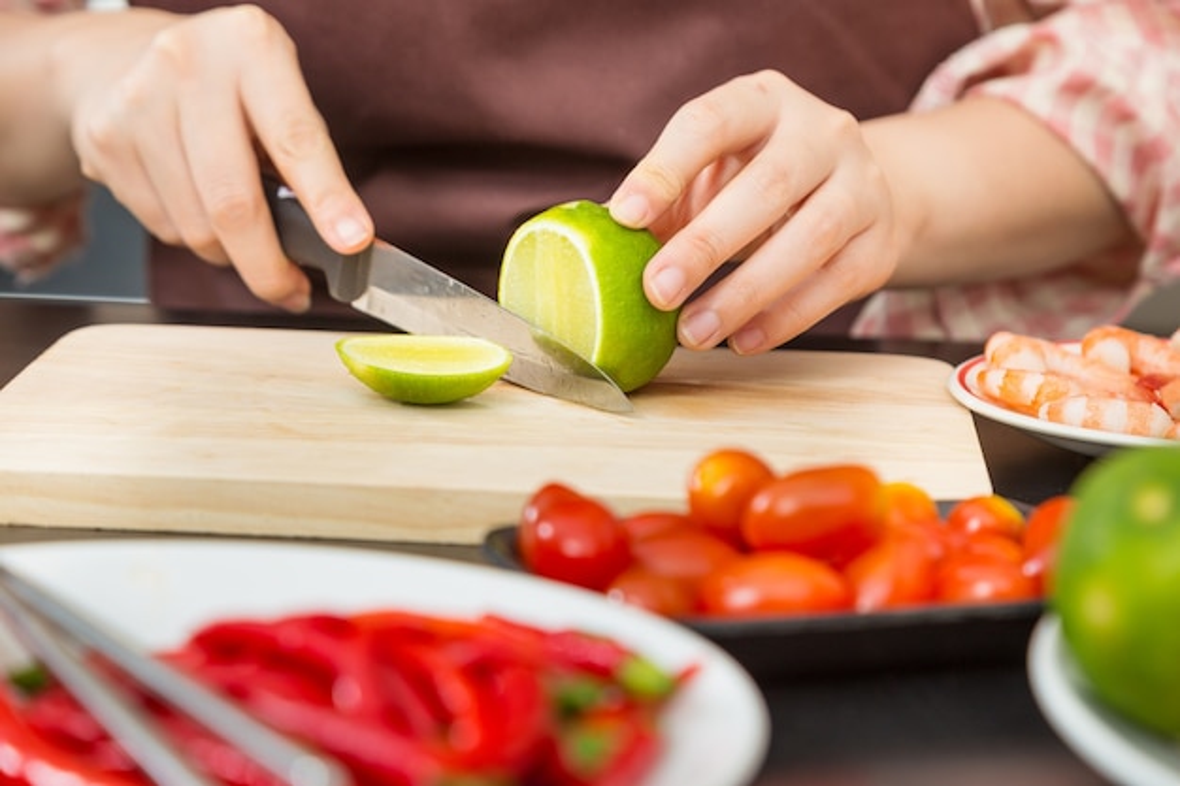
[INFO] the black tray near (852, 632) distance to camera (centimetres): 56.4
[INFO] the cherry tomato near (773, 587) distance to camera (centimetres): 57.1
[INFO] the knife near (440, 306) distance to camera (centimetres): 83.0
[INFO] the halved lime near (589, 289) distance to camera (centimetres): 79.9
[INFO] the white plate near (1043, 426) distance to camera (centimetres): 74.6
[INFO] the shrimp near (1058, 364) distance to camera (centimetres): 80.8
